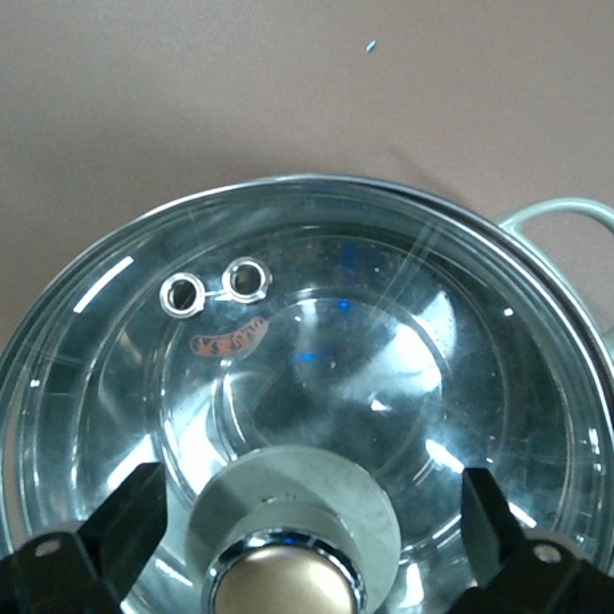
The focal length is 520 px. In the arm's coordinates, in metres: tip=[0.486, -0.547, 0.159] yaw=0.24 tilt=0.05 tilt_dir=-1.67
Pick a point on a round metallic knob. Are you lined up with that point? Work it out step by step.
Round metallic knob: pixel (282, 580)
Going straight down, the gripper lands at: (314, 495)
Offset right in the picture: about -0.006 m
Offset up in the picture: about -0.005 m
Picture right, in the arm's axes = (cos(yaw), sin(yaw)) = (cos(0.24), sin(0.24)) = (0.971, 0.238)
Picture up, in the arm's axes = (-sin(yaw), cos(yaw)) = (-0.238, 0.971)
Move = offset right * picture right + offset up * picture up = -0.006 * (0.971, 0.238) + (-0.005) * (-0.238, 0.971) = (-0.005, -0.006) m
New position = tip + move = (0.486, -0.547) + (-0.005, -0.006) = (0.481, -0.553) m
Distance to move = sqrt((-0.005)^2 + (-0.006)^2) = 0.008 m
Lined up (within 0.02 m)? 0.008 < 0.02, so yes
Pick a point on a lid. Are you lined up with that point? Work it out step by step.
Lid: pixel (294, 281)
Going straight down, the gripper lands at: (314, 495)
Offset right in the picture: about -0.014 m
Offset up in the picture: about 0.062 m
Picture right, in the arm's axes = (cos(yaw), sin(yaw)) = (cos(0.24), sin(0.24)) = (0.971, 0.238)
Picture up, in the arm's axes = (-sin(yaw), cos(yaw)) = (-0.238, 0.971)
Move = offset right * picture right + offset up * picture up = -0.014 * (0.971, 0.238) + 0.062 * (-0.238, 0.971) = (-0.028, 0.057) m
New position = tip + move = (0.486, -0.547) + (-0.028, 0.057) = (0.458, -0.490) m
Distance to move = sqrt((-0.028)^2 + 0.057^2) = 0.064 m
Lined up (within 0.02 m)? 0.064 >= 0.02, so no
